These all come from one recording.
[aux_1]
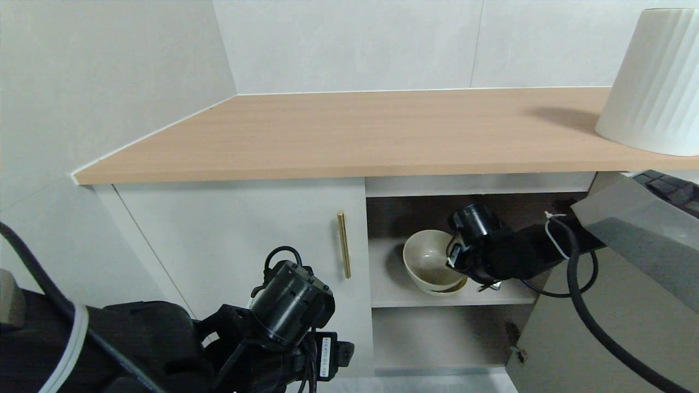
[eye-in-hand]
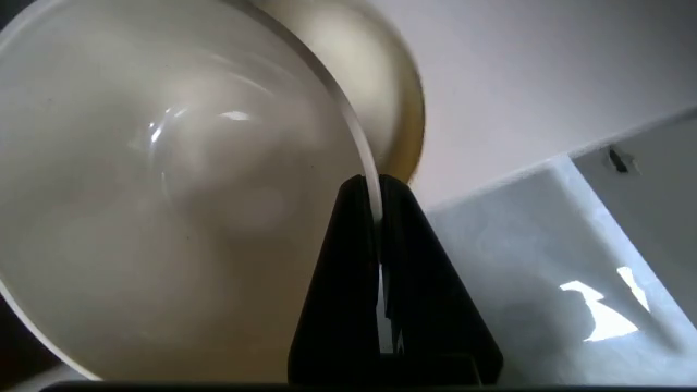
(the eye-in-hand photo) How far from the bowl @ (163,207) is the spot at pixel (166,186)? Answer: 1.1 centimeters
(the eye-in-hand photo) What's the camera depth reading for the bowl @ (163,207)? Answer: 17.9 centimeters
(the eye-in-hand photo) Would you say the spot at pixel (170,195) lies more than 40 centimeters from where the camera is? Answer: No
